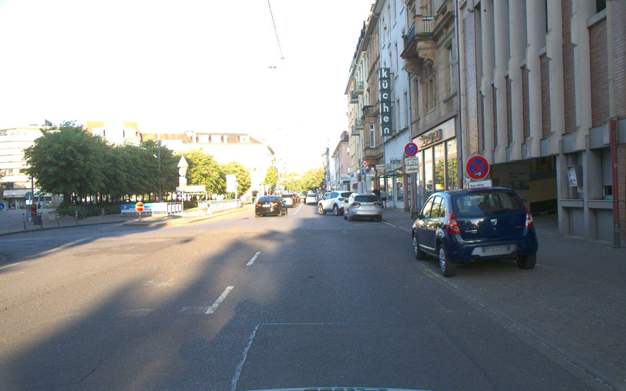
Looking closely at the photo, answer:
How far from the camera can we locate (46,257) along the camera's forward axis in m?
15.9

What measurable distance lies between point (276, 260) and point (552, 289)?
6.00 m

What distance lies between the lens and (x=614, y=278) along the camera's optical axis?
318 inches

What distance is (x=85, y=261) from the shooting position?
13.8 metres

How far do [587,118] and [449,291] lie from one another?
21.8 ft

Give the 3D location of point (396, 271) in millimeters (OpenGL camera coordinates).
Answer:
(1561, -1496, -10434)

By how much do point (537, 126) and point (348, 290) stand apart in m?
9.41

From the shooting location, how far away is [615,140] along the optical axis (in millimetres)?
10953

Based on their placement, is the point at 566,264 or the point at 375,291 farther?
the point at 566,264

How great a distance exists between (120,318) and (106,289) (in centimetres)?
243

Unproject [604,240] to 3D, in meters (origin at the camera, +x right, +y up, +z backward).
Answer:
(6.60, -1.06, -12.12)

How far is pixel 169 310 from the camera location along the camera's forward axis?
7.05m

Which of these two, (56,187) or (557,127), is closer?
(557,127)

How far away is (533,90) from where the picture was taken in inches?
593

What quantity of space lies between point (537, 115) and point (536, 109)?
17 centimetres

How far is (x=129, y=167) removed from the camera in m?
57.2

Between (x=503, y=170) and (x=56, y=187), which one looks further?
(x=56, y=187)

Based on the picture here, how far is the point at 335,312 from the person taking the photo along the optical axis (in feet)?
22.1

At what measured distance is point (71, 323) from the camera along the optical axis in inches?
261

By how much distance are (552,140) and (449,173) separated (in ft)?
36.7

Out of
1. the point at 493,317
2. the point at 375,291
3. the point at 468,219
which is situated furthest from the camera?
the point at 468,219

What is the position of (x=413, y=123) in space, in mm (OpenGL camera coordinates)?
(5838, 4032, -32311)

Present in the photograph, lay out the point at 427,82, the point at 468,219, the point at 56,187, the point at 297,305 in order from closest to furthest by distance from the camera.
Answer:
the point at 297,305 < the point at 468,219 < the point at 427,82 < the point at 56,187
